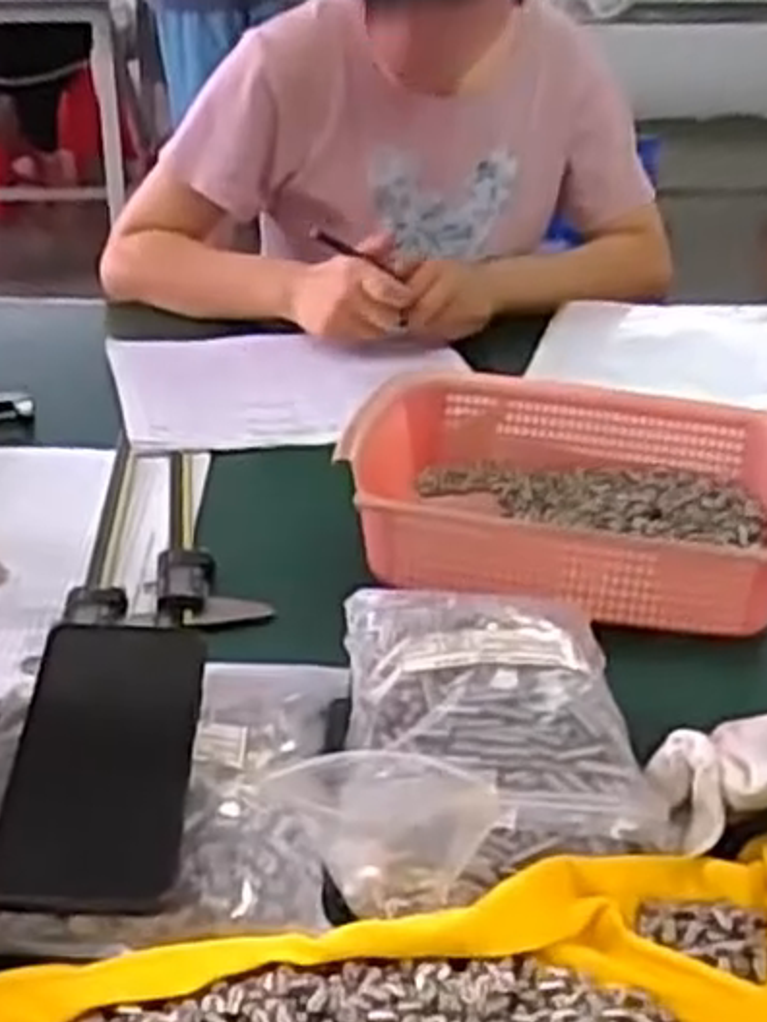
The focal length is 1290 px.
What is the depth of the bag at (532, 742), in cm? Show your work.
Opposite edges: (346, 744), (632, 744)
Actual size ≈ 14.1 cm
Apparent size = 632 − 346 = 286 px
Distance = focal length × actual size ÷ apparent size = 1290 × 14.1 ÷ 286 = 63.6 cm
